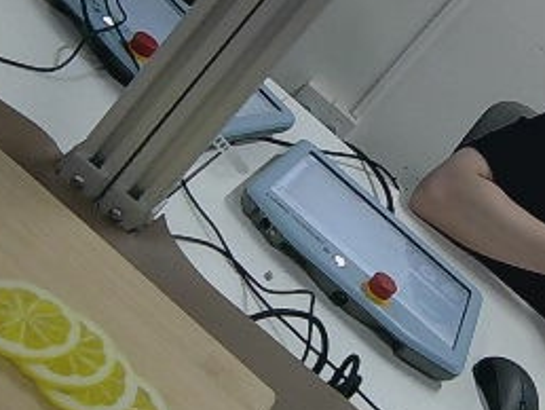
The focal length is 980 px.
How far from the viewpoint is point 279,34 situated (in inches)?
23.46

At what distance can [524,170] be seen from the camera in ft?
4.400

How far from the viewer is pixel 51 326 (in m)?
0.521

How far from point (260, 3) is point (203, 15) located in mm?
37

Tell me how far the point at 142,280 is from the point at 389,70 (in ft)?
6.616

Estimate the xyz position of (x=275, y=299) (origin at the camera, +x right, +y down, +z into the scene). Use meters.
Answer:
(0.004, 0.089, 0.942)

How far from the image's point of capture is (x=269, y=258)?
3.233 ft

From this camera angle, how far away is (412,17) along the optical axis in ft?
8.178

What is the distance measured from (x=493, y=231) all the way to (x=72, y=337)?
840mm

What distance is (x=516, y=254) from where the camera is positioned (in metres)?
1.283

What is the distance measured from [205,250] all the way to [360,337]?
18.8 cm

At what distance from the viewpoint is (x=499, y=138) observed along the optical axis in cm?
137.4

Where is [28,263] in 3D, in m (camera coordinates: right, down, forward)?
(-0.132, 0.031, 0.562)

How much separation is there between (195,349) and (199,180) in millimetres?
436

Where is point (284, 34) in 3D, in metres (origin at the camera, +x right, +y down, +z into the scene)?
(0.007, -0.104, 0.596)

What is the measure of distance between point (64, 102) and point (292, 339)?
31.6cm

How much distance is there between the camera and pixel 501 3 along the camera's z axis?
241.8 cm

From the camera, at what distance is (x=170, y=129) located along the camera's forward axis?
63.2 cm

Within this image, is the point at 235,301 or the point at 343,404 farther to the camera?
the point at 235,301
